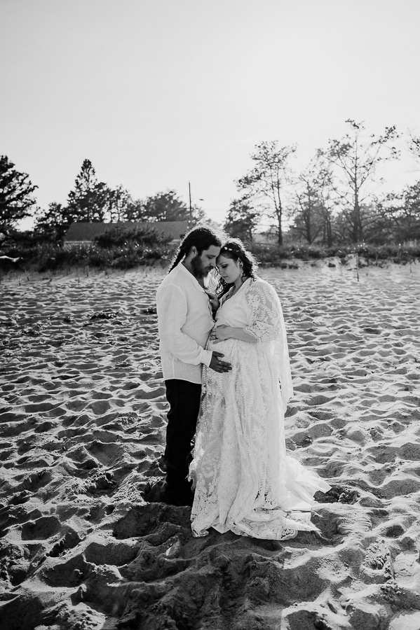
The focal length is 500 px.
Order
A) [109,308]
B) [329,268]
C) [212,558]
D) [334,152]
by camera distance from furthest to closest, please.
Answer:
[334,152] → [329,268] → [109,308] → [212,558]

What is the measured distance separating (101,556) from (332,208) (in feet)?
95.0

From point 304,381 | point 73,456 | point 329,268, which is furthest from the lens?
point 329,268

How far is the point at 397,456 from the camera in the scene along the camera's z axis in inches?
157

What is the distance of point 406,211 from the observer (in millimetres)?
28922

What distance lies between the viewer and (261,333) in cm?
326

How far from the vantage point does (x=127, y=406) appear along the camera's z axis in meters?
5.30

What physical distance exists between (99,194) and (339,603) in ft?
184

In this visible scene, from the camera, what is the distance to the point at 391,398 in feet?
16.9

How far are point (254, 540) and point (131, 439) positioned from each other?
5.91ft

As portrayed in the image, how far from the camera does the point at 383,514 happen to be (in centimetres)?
325

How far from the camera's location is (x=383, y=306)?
1013 centimetres

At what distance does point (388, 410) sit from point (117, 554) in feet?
9.72

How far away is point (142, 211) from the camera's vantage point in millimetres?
59344

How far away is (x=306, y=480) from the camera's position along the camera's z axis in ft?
11.7

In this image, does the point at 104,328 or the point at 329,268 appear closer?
the point at 104,328

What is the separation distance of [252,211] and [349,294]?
62.5 ft

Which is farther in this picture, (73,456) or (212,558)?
(73,456)

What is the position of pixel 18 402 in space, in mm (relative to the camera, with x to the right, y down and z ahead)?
(-2114, 964, 5516)

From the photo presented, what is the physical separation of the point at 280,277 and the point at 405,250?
4.97m

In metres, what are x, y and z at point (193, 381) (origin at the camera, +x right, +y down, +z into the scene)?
(-0.11, 0.45, 3.35)

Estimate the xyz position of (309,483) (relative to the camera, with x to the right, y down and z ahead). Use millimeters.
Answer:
(708, 1199, 3551)
